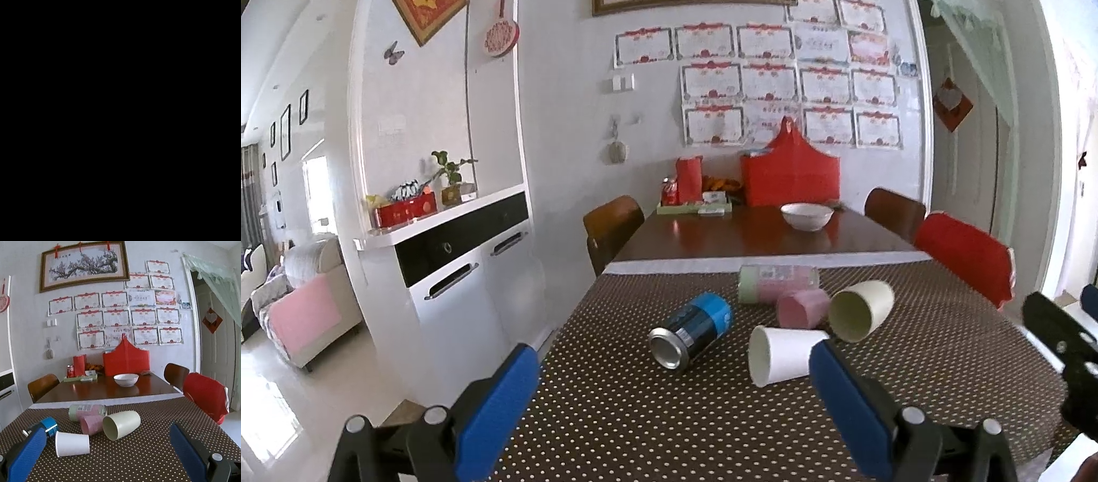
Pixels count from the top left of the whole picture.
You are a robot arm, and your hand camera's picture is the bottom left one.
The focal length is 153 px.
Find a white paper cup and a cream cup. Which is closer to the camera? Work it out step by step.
White paper cup: pixel (71, 443), depth ~ 36.0 cm
Cream cup: pixel (121, 424), depth ~ 41.9 cm
Depths: 36.0 < 41.9
Closer: white paper cup
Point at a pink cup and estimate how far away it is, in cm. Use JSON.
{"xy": [92, 424], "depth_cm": 45.7}
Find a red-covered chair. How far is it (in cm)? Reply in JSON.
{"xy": [205, 397], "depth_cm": 68.0}
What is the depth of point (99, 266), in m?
1.270
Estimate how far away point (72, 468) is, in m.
0.328
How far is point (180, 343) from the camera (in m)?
1.470
